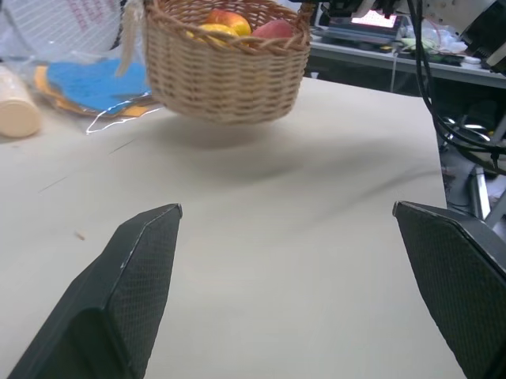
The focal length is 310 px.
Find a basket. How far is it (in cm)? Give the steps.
Location: (217, 76)
Edge pixels: (146, 61), (306, 61)
Span in pixels = 306 - 146 = 160 px
True span ≈ 17.4 cm
Distance from the camera = focal length · true span / span in pixels = 310 · 17.4 / 160 = 33.7 cm
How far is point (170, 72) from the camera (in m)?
0.323
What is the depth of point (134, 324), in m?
0.065
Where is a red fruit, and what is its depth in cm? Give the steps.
Location: (278, 28)
Edge pixels: (254, 30), (291, 28)
Span in pixels = √((291 - 254)² + (30 - 28)²) = 37 px
True span ≈ 4.7 cm
Distance from the camera = focal length · true span / span in pixels = 310 · 4.7 / 37 = 39.4 cm
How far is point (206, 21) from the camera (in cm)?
42.3
